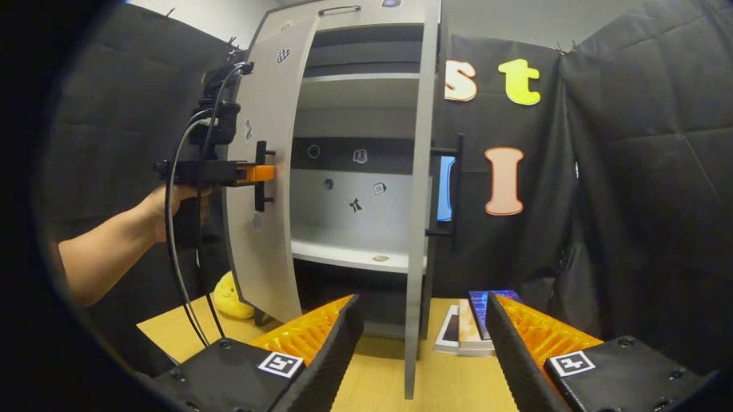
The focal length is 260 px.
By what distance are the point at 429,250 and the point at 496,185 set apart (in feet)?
1.986

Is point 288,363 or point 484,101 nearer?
point 288,363

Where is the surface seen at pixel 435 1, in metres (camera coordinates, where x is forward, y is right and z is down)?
(0.190, 0.057, -0.257)

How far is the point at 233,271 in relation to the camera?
24.46 inches

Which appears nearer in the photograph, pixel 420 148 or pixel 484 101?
pixel 420 148

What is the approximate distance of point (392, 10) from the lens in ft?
1.351

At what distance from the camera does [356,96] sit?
0.587 meters

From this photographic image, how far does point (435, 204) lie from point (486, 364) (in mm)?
507

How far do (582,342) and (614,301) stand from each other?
0.876 m

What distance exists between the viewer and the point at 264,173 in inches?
17.49

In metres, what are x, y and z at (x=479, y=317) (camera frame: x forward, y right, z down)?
(0.622, 0.302, 0.373)

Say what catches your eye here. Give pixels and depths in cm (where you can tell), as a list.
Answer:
- shoe cabinet (360,137): 75.0 cm
- table (392,393)

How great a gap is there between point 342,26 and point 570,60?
0.965 metres

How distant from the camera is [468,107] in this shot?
0.885 meters

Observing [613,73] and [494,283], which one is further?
[494,283]

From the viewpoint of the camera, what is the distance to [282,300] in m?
0.508

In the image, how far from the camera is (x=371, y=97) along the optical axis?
591 mm

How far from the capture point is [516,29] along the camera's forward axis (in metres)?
0.766
